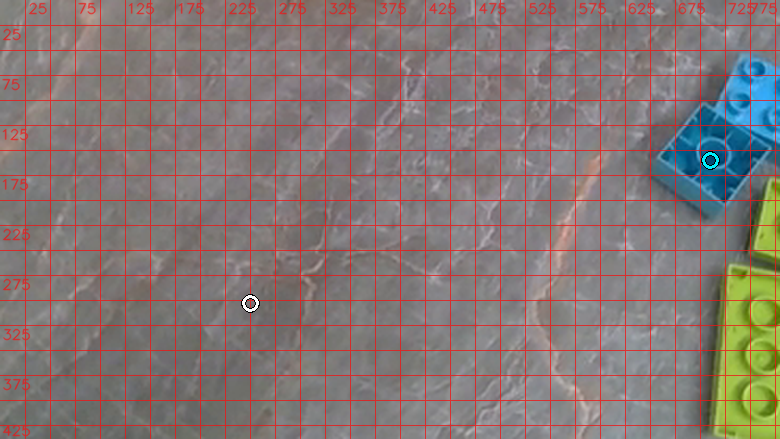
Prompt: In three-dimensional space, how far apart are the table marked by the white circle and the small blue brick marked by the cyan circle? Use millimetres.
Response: 199

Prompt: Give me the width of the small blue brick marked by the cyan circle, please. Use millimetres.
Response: 31

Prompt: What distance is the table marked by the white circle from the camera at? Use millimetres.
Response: 351

